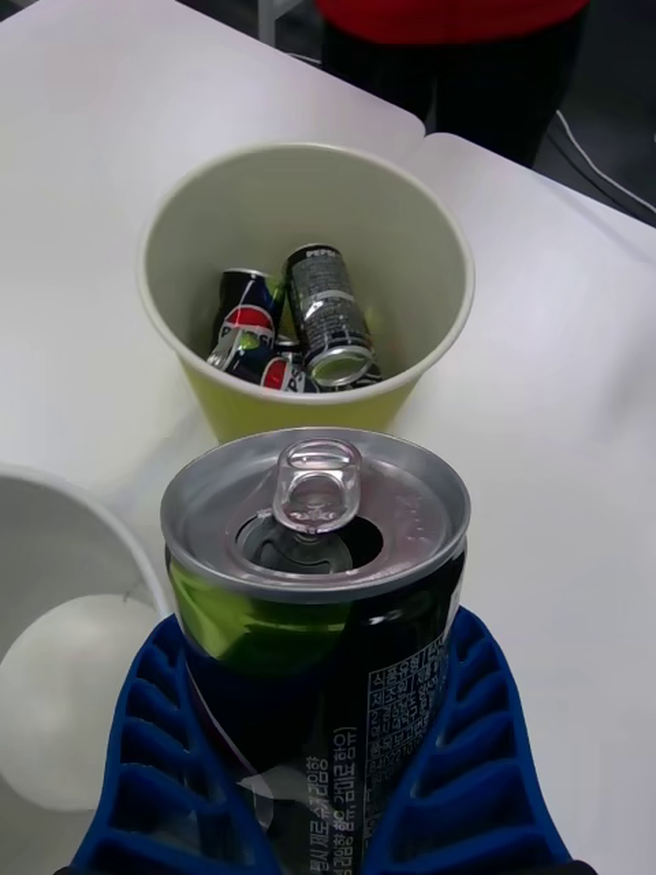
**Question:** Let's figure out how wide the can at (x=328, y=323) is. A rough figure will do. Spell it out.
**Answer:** Five centimetres

